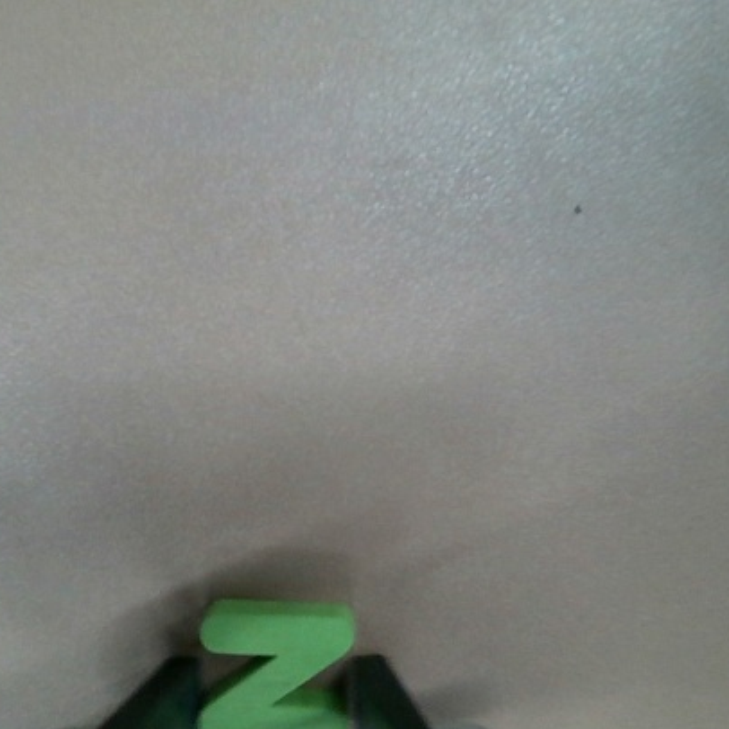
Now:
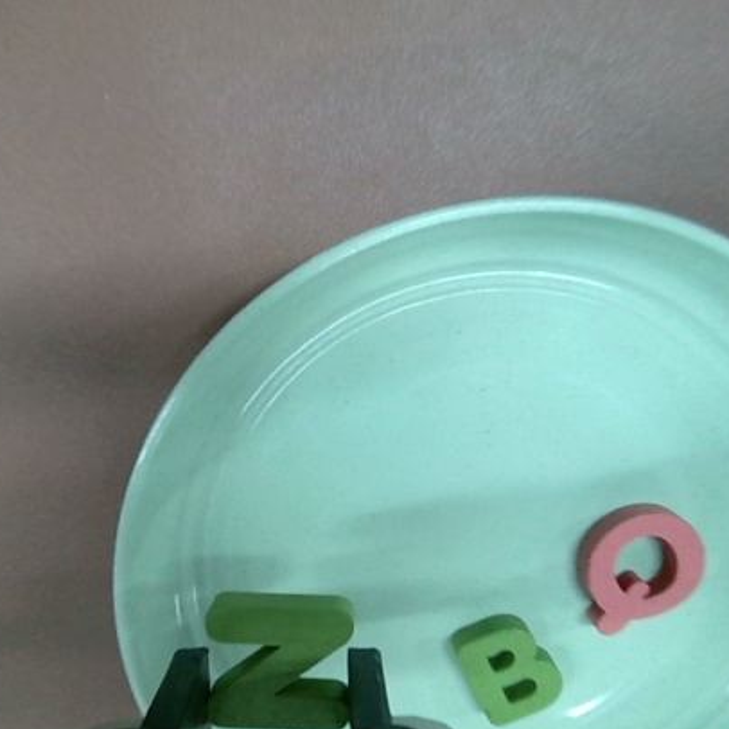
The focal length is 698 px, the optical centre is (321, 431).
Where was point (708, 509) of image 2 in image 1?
out of view
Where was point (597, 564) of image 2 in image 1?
out of view
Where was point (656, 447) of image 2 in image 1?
out of view
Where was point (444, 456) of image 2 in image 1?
out of view
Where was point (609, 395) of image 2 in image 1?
out of view
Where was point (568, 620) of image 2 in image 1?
out of view
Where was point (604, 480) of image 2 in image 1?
out of view
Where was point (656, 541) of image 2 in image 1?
out of view
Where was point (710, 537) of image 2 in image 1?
out of view
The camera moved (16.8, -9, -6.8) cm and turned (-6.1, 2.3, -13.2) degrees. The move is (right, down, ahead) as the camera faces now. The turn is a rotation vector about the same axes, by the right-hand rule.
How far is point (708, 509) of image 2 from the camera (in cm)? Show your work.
Same point in image 1: out of view, so can't triangulate
Depth ≈ 18.9 cm
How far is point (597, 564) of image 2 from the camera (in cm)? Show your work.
Same point in image 1: out of view, so can't triangulate
Depth ≈ 19.0 cm
